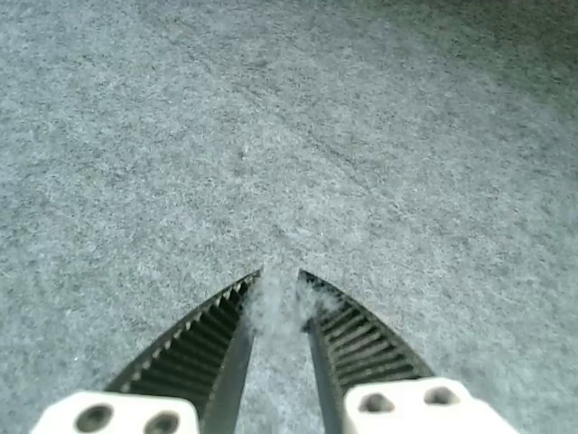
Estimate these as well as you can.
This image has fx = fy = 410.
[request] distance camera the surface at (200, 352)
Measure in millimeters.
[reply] Roughly 95 mm from the viewpoint.
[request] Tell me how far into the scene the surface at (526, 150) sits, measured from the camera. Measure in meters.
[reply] It's 0.252 m away.
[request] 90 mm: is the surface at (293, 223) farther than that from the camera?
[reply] Yes.
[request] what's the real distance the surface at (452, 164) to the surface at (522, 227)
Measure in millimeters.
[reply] They're about 51 mm apart.
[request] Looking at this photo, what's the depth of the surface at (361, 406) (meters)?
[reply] Somewhere near 0.077 m.
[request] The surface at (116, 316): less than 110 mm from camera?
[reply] No.
